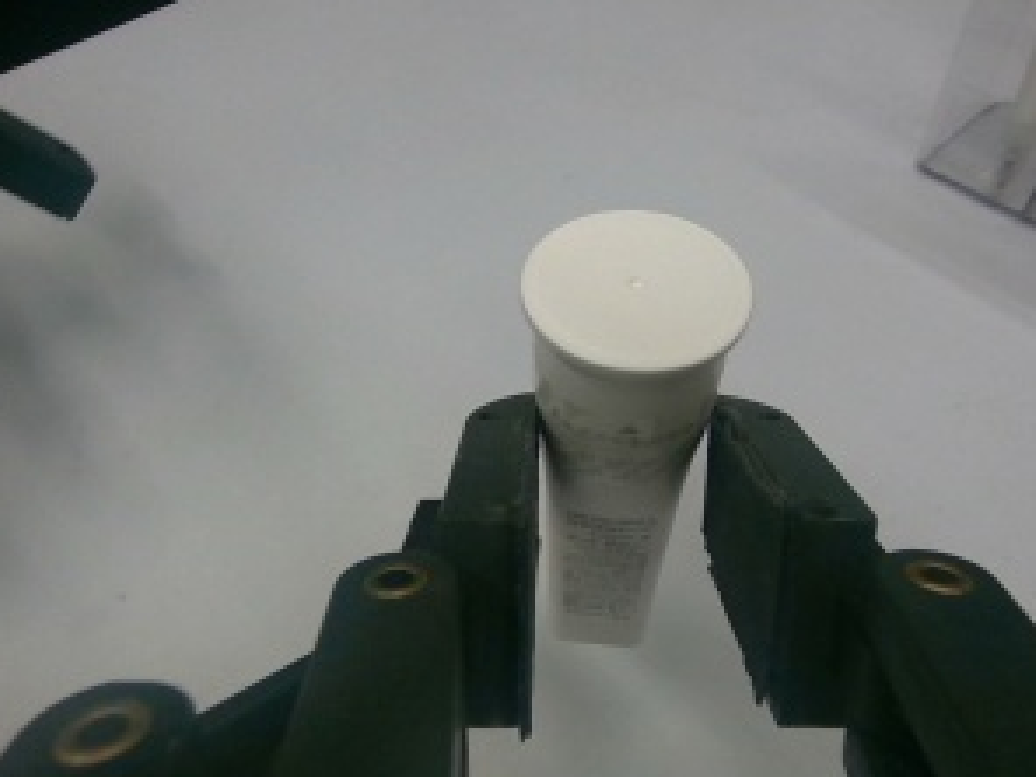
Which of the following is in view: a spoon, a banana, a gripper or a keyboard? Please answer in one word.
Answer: Gripper
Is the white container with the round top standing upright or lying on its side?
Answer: It is standing upright.
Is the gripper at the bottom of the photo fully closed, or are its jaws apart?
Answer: The jaws are apart, with an object between them.
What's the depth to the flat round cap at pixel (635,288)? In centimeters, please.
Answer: 8.3 centimeters
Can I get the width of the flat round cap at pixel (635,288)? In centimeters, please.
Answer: 2.5 centimeters
